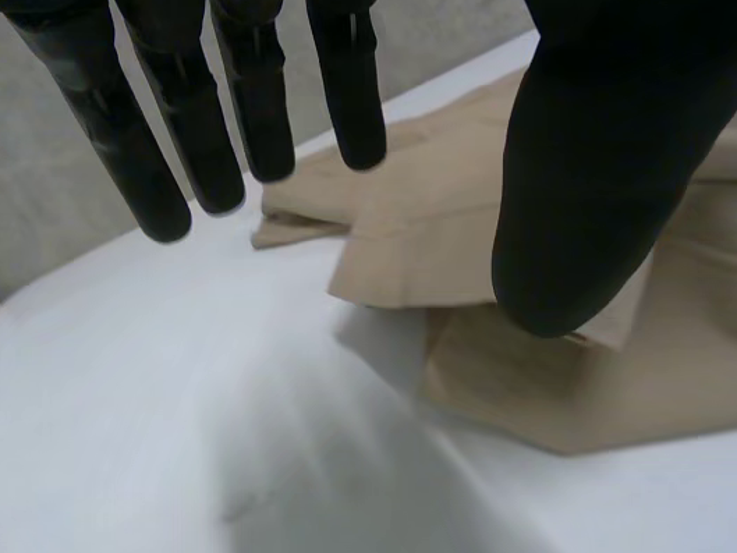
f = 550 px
> Guess how far the spot at column 481, row 74 is from the lens.
69.6 cm.
> Depth reading at the spot at column 481, row 31?
79.3 cm.
> Could you estimate how far the spot at column 570, row 525 is from the camera?
17.2 cm.
